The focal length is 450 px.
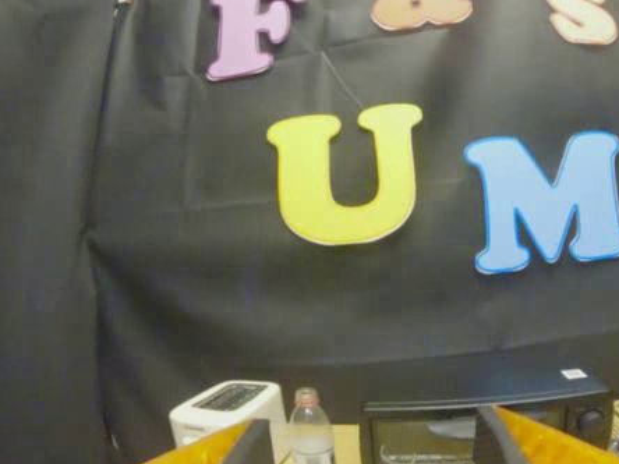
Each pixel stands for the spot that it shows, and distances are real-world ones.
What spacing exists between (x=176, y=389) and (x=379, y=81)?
978 millimetres

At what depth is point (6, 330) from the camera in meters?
0.741

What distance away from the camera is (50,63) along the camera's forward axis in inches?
37.28

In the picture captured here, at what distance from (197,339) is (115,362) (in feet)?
0.854

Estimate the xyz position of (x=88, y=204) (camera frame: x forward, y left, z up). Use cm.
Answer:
(107.3, 58.5, 7.8)

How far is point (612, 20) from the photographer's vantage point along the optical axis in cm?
85.8

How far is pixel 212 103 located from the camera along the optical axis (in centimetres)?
107.3

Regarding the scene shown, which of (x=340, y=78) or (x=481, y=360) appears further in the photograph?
(x=340, y=78)

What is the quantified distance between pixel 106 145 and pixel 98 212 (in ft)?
0.669

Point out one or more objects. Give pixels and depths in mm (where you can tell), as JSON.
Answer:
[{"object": "clear bottle", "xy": [310, 449]}, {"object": "white toaster", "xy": [225, 410], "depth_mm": 658}]

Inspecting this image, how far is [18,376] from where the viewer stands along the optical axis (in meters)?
0.737

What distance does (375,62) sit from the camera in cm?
98.8

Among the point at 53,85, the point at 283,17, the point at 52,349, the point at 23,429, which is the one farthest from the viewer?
the point at 283,17

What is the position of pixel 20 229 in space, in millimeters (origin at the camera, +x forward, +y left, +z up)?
(828, 636, 2)

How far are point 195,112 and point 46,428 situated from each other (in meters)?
0.932

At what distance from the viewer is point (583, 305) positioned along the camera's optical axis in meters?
0.829

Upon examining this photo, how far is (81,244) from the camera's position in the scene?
3.307ft

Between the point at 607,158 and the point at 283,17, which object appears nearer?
the point at 607,158
